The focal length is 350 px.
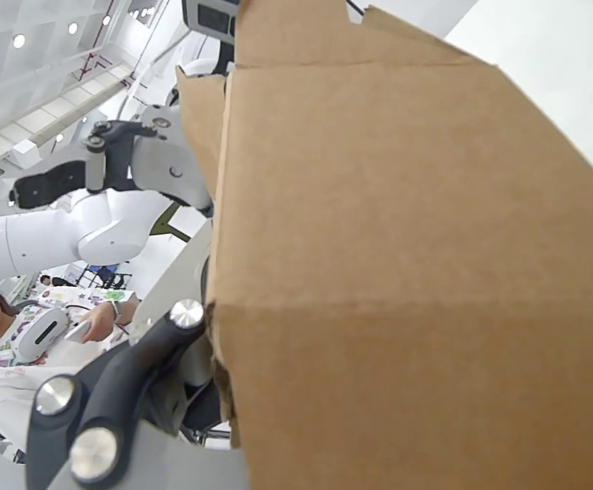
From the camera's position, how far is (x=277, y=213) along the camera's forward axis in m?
0.07

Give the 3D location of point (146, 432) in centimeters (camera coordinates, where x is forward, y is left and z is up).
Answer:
(6.2, 2.7, -3.4)

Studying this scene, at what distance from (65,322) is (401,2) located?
1975 mm

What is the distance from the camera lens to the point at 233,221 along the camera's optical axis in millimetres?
62

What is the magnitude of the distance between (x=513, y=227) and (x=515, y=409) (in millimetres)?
30

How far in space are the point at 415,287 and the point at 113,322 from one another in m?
1.00

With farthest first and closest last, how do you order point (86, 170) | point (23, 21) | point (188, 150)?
point (23, 21) → point (188, 150) → point (86, 170)

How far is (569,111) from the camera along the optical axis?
0.936 ft

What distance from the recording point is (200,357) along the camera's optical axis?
0.264 ft

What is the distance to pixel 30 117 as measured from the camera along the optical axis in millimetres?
4822

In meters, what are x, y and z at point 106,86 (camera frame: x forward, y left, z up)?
(5.219, 3.186, 2.677)

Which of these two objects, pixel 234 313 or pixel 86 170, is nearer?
pixel 234 313

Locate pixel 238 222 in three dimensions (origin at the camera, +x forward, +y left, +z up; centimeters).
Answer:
(6.2, 1.0, 0.4)

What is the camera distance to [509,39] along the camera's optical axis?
367mm

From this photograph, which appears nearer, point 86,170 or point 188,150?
point 86,170

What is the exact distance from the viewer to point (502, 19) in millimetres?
385

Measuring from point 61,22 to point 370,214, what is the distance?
6825 millimetres

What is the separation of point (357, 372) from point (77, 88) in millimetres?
7011

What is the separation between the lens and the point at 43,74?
483.2cm

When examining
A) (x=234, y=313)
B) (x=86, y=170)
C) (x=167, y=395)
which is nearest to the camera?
(x=234, y=313)

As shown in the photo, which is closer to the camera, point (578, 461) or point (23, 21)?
point (578, 461)

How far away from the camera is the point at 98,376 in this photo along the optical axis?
7.1 centimetres

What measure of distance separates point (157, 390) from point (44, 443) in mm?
22
